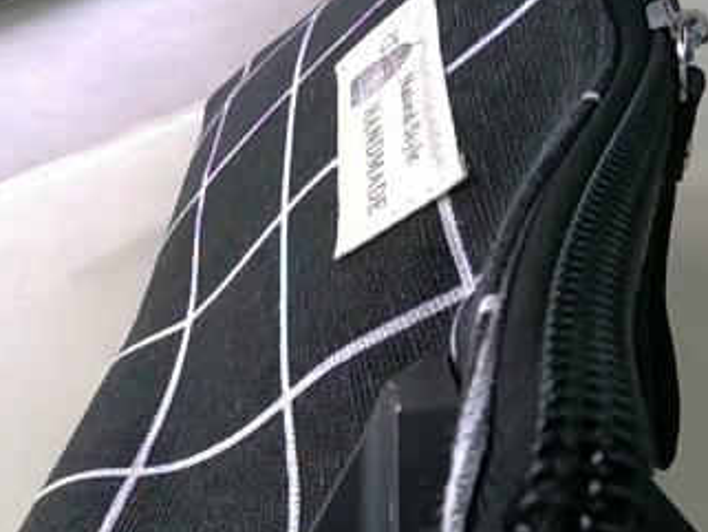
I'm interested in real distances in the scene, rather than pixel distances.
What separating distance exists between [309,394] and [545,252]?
60 mm

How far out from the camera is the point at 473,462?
6.4 centimetres

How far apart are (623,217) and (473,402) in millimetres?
26

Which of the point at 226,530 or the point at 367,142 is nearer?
the point at 226,530

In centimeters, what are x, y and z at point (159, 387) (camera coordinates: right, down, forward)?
(-3.5, 2.3, 16.0)

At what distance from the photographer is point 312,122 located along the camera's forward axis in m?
0.18

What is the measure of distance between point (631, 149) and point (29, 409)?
12.6 cm

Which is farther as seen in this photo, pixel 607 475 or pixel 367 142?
pixel 367 142

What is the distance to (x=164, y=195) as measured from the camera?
241 millimetres

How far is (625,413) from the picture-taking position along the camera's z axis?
0.208 feet

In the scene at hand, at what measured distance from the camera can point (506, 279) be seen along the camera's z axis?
2.98 inches

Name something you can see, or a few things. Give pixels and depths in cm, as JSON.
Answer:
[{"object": "small white label", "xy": [395, 126], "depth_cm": 15.0}]

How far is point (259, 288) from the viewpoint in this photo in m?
0.16

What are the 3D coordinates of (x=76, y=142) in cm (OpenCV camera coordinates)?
(-8.2, -3.6, 26.7)

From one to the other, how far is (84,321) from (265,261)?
5.4 centimetres

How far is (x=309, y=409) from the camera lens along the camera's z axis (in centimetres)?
12.5

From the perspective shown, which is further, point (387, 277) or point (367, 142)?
point (367, 142)

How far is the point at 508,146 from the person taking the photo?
0.398 feet
